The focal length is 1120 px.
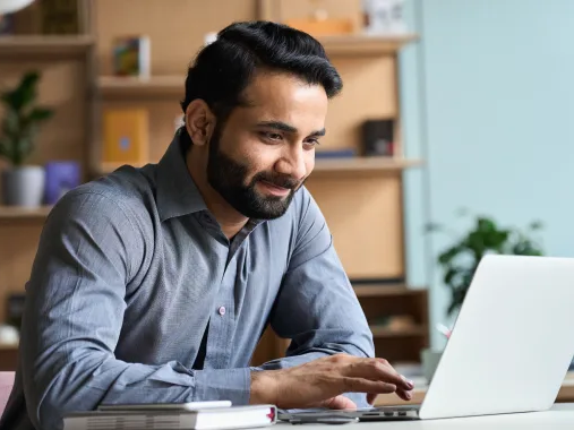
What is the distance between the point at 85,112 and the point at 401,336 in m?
1.88

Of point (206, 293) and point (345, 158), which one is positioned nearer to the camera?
point (206, 293)

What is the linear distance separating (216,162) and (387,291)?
11.5 ft

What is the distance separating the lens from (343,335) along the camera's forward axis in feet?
6.52

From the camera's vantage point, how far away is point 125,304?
65.8 inches

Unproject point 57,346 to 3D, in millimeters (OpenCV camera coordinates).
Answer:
(-318, 183, 1547)

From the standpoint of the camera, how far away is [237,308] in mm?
1950

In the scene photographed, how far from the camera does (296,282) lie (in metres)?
2.06

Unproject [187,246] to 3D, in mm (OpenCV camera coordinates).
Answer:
(-164, 51, 1835)

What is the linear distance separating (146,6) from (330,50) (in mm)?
928

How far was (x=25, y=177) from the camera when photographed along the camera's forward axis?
5.19 m

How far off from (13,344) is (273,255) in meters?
3.36

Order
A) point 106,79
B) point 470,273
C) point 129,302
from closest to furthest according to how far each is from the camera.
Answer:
1. point 129,302
2. point 470,273
3. point 106,79

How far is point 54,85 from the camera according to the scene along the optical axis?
5453mm

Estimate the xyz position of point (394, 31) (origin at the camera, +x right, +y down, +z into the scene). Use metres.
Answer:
(0.51, -0.87, 5.28)

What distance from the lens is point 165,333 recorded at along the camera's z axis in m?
1.81

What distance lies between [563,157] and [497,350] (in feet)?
14.5

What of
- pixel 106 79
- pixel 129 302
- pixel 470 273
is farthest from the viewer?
pixel 106 79

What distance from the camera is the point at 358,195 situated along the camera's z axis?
18.0 feet

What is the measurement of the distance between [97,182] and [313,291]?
0.49 metres

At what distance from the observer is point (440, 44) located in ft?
18.8

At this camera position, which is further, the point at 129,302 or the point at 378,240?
the point at 378,240
